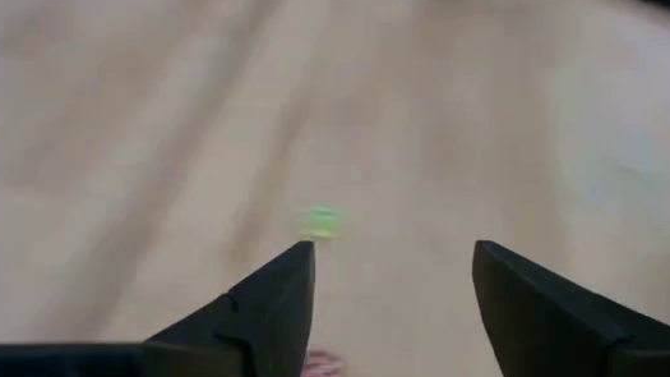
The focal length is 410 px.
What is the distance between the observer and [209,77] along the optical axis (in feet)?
0.874

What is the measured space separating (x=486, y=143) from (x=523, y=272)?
22.5cm

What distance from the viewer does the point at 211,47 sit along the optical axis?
0.281 m

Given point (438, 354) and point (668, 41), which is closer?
point (438, 354)

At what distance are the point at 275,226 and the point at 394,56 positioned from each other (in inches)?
6.94

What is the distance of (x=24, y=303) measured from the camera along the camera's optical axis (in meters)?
0.176

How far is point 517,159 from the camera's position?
0.288 m

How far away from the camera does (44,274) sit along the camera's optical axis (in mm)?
184

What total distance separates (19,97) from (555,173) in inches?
13.23

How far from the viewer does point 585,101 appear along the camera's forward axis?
13.55 inches

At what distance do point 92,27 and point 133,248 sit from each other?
0.160 metres

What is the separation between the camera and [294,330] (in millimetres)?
83

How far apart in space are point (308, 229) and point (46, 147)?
14.0 cm

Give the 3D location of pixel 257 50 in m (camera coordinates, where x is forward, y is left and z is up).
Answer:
(0.290, 0.054, 0.096)

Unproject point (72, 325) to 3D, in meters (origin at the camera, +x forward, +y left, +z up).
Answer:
(0.176, 0.109, -0.057)

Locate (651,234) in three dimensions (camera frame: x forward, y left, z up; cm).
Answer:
(27.6, -22.0, -3.2)

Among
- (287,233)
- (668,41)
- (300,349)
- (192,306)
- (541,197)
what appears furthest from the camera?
(668,41)

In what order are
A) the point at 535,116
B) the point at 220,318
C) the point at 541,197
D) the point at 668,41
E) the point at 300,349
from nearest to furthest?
the point at 220,318 → the point at 300,349 → the point at 541,197 → the point at 535,116 → the point at 668,41

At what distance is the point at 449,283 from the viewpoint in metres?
0.223

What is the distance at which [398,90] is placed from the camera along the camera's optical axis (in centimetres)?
29.9

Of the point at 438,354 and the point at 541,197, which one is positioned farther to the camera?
the point at 541,197

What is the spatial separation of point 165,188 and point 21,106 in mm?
91

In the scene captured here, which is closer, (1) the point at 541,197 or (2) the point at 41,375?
(2) the point at 41,375
